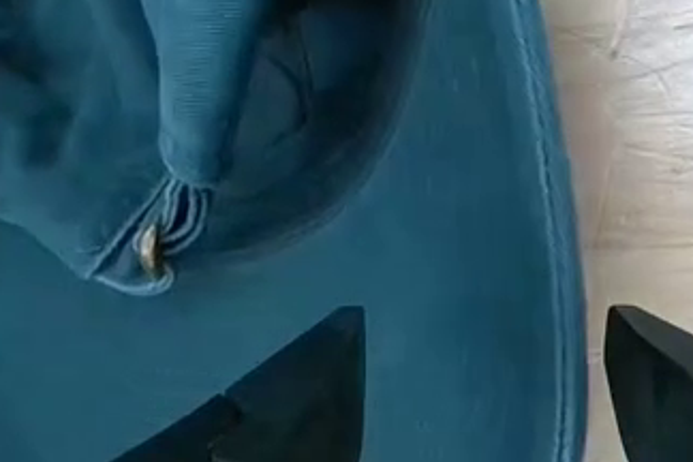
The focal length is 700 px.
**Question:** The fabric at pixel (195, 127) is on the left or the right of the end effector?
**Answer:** left

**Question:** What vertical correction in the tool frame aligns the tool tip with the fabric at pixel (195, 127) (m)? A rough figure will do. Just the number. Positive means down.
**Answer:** -0.03

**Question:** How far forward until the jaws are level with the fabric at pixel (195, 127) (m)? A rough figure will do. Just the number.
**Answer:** 0.02

